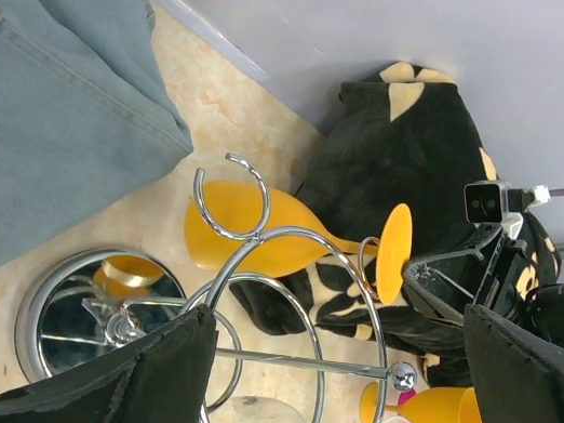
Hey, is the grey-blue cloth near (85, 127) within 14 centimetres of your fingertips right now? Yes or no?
No.
